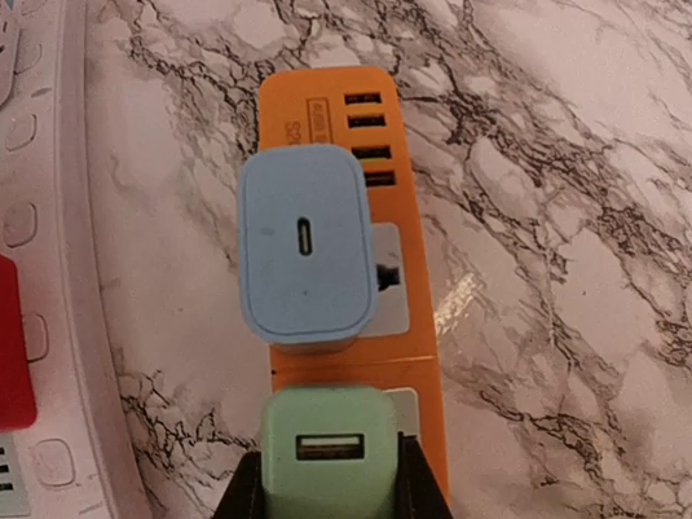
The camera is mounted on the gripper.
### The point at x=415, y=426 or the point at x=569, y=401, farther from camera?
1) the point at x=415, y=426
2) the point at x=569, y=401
2) the point at x=569, y=401

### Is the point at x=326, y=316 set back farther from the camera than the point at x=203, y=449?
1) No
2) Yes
1) No

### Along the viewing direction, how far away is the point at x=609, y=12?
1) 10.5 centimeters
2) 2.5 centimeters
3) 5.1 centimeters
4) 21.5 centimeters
4) 21.5 centimeters

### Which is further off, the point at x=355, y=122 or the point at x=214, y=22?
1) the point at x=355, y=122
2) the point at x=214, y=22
2) the point at x=214, y=22

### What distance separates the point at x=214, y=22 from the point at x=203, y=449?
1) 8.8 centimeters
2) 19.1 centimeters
2) 19.1 centimeters

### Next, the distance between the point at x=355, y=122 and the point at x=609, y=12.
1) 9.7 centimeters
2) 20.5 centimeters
2) 20.5 centimeters

